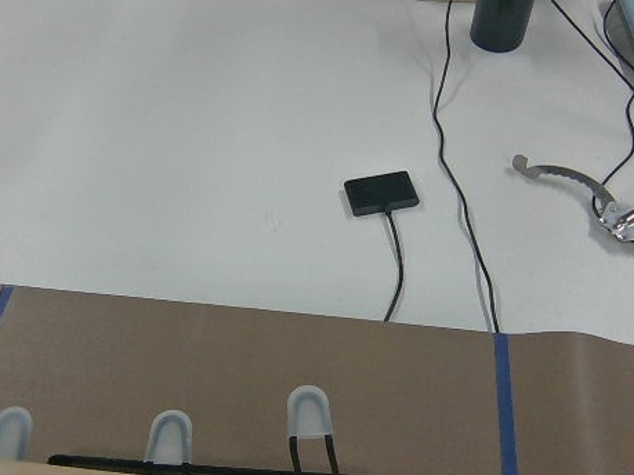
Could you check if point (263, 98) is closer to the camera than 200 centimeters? yes
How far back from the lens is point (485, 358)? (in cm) 48.3 centimeters
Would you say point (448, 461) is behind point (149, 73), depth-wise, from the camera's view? no
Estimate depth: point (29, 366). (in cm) 48.0 centimeters
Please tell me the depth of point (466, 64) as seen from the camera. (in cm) 86.1 centimeters
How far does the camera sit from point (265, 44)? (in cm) 89.2 centimeters
